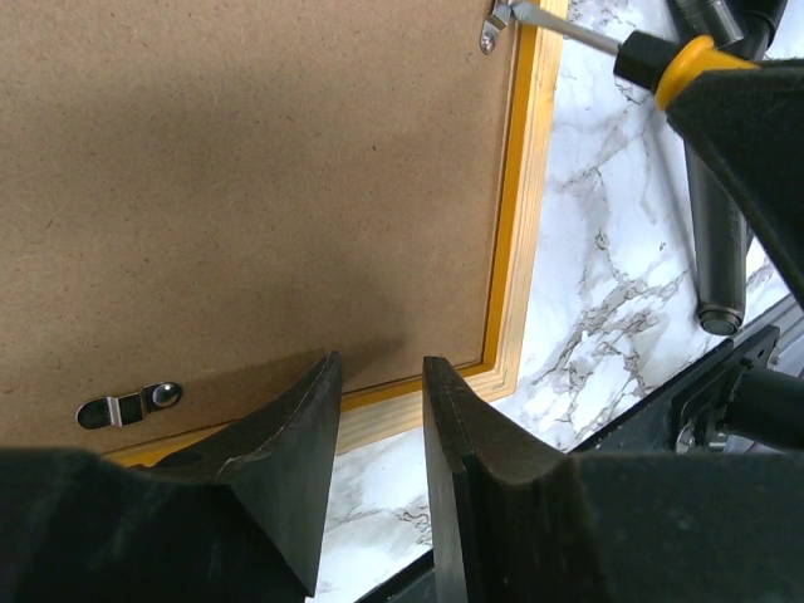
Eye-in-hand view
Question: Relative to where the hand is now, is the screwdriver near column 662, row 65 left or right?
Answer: right

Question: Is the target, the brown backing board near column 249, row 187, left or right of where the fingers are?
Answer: left

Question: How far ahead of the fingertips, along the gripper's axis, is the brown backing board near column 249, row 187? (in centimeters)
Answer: about 2.0 cm

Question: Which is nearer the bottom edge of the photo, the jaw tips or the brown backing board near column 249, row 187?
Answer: the jaw tips

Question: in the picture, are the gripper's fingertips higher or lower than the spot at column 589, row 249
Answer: lower

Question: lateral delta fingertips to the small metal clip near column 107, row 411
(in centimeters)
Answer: 6.4 cm left

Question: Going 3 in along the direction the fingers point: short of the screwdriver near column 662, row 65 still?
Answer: no

